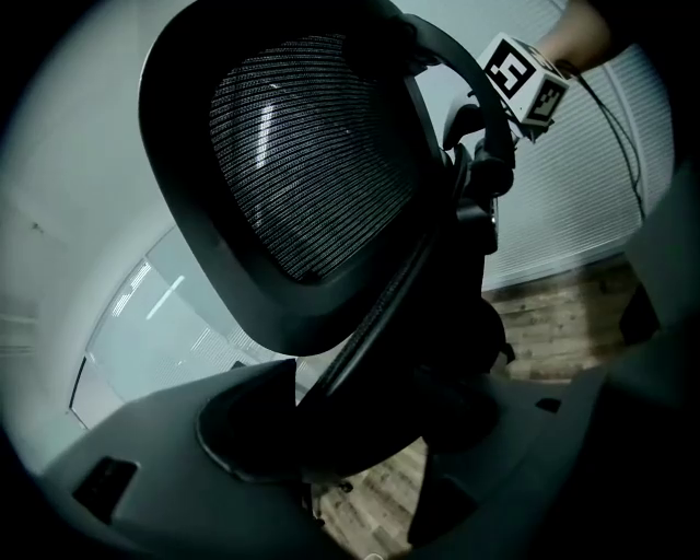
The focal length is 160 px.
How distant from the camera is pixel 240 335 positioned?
130.4 cm

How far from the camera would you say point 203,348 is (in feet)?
3.675

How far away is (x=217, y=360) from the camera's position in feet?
3.778

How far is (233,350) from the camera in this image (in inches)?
48.96

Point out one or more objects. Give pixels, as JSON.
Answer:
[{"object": "backrest", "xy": [305, 164]}]

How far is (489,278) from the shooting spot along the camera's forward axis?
38.57 inches

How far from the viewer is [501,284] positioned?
0.933 m
